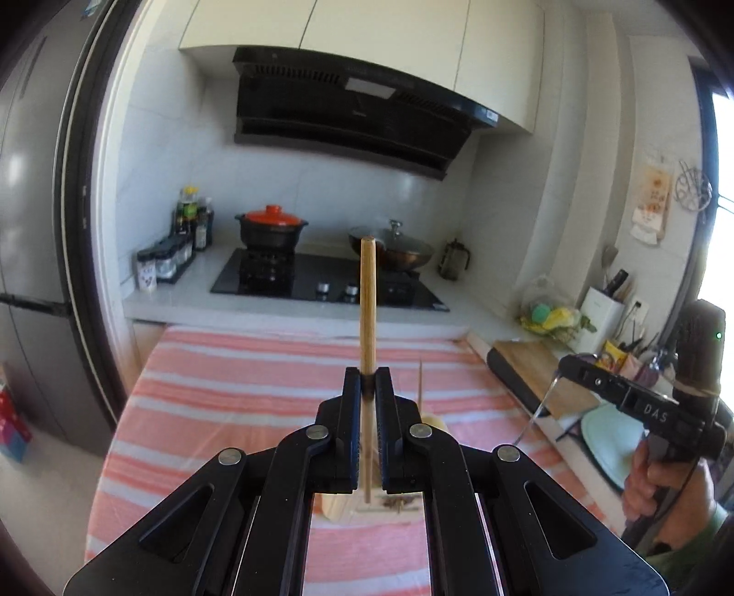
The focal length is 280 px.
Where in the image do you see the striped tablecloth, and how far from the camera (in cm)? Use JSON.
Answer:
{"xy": [229, 394], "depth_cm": 47.9}

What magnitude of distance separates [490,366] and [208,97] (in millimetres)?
1428

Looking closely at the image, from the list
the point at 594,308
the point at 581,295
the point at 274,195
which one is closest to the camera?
the point at 594,308

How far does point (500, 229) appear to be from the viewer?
3.399 feet

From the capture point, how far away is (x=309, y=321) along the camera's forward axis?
70.8 cm

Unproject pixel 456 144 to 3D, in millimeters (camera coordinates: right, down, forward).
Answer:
(372, -644, 974)

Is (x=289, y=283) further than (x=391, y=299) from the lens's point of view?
No

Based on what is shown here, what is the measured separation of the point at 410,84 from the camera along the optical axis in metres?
0.671

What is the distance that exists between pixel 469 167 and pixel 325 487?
4.736 feet

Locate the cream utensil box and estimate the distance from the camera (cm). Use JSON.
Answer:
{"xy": [336, 504], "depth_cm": 28.4}

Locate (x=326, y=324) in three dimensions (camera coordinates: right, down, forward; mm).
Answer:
(-97, 55, 723)

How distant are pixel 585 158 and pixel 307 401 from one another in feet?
4.120

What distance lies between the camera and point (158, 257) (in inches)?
25.19

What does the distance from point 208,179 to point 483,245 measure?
3.923 feet

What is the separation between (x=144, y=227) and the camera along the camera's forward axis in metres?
0.636

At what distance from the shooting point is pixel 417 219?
4.146ft

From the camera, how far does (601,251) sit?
770mm

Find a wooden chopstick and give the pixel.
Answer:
[367,303]

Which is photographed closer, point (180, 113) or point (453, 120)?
point (180, 113)

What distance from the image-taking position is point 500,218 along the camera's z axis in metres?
1.030
